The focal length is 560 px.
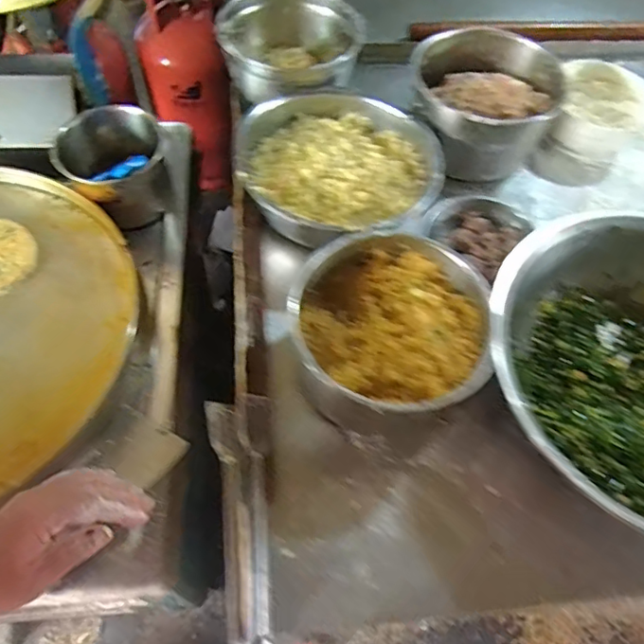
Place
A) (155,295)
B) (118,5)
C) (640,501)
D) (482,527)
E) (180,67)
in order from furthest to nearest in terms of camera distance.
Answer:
(118,5) > (180,67) > (155,295) > (482,527) > (640,501)

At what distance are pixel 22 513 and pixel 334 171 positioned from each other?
1.734 feet

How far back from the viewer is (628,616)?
4.059 ft

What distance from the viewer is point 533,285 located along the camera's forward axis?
663 millimetres

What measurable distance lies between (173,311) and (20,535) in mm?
437

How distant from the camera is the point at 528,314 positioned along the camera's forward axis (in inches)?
27.50

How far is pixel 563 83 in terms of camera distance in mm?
791

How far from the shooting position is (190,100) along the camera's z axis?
1.44m

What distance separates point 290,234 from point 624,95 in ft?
1.93

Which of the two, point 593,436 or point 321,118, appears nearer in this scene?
point 593,436

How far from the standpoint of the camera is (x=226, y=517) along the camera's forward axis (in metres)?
0.58

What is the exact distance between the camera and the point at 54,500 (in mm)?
397

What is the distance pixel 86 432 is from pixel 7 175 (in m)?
0.42

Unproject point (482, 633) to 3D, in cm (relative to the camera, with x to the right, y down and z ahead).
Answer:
(34.6, 67.1, 120.3)

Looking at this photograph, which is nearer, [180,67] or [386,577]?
[386,577]

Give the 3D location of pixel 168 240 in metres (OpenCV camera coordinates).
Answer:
(-0.242, -0.129, 0.879)

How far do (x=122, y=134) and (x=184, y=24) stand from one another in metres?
0.72

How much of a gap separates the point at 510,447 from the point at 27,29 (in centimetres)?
128.5

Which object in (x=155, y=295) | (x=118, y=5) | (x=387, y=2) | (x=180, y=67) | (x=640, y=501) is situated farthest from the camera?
(x=118, y=5)

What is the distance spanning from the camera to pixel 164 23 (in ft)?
4.51

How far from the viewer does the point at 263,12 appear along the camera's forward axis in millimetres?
853

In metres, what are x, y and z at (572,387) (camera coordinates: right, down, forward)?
(0.282, 0.074, 0.627)

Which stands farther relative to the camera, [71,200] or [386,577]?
[71,200]
